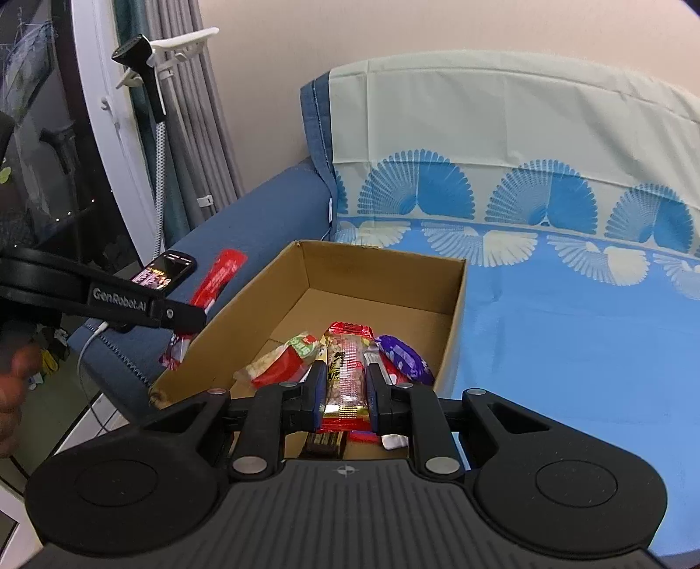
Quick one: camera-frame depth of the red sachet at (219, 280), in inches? 8.9 in or so.
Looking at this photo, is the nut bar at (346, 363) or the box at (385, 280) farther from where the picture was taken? The box is the more distant one.
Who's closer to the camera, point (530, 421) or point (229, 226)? Pretty sure it's point (530, 421).
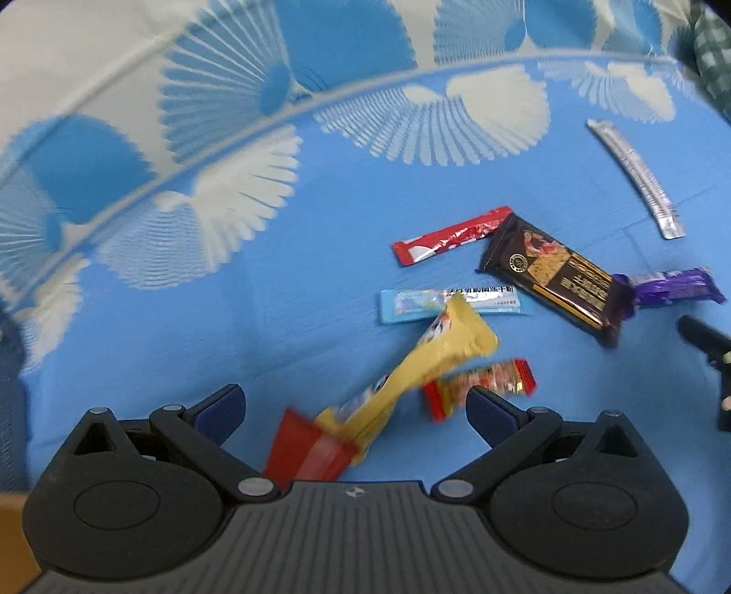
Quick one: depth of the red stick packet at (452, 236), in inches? 9.3 in or so.
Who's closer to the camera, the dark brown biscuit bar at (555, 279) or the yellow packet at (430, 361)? Pretty sure it's the yellow packet.
